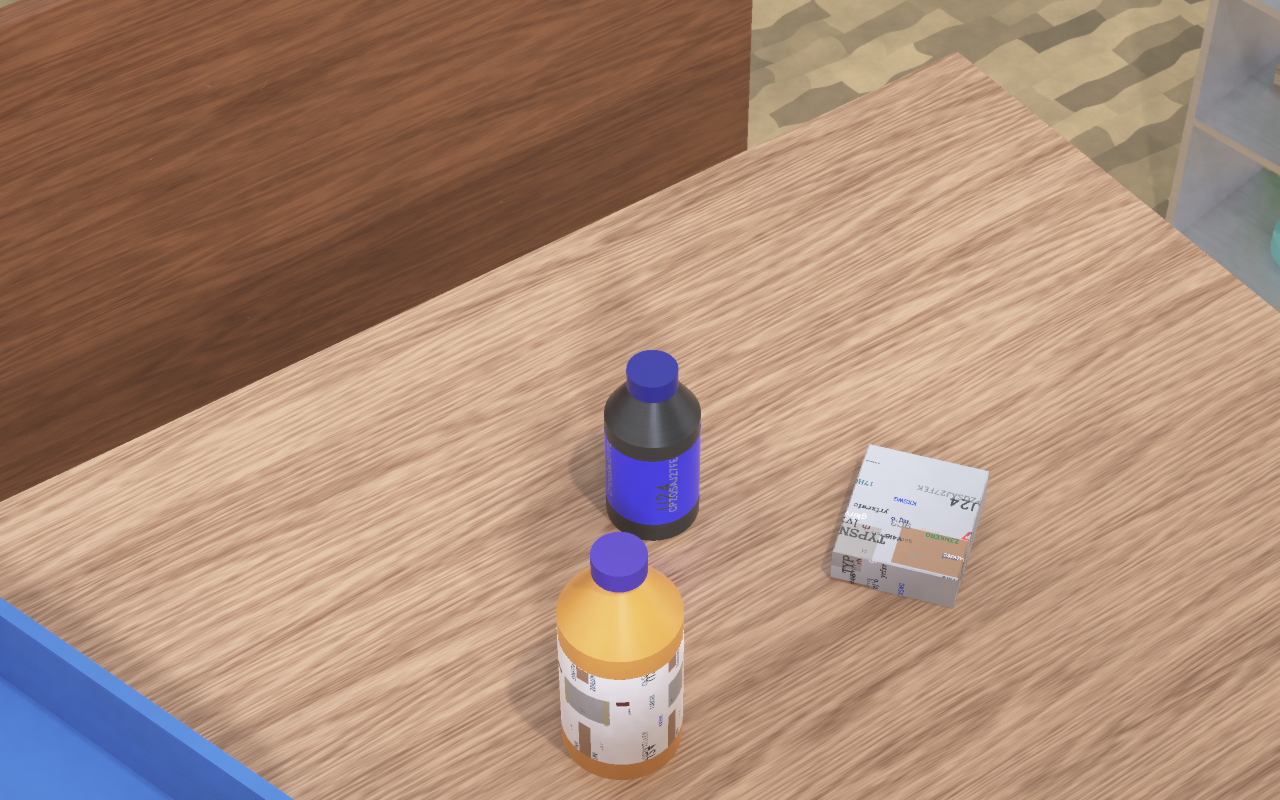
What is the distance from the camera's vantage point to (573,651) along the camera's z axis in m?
1.292

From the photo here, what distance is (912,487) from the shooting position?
4.821 ft

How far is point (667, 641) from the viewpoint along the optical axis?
1289mm

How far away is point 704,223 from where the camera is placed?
5.470 feet

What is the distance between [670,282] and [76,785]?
20.35 inches

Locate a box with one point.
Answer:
(910, 525)

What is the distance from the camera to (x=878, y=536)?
4.737ft

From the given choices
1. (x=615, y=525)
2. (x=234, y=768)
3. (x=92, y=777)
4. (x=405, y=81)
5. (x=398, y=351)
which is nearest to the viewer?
(x=234, y=768)

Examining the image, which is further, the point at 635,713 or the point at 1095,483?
the point at 1095,483

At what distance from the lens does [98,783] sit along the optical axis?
53.44 inches

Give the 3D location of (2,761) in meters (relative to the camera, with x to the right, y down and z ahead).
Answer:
(-0.354, 0.201, 1.368)

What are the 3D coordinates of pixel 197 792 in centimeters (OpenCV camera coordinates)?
(-23.7, 21.0, 132.1)

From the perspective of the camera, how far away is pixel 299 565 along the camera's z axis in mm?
1466

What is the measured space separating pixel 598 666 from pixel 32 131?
641mm

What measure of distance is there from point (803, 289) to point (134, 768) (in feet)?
1.783

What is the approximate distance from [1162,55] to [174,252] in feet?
5.867

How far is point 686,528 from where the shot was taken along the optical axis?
1482 millimetres
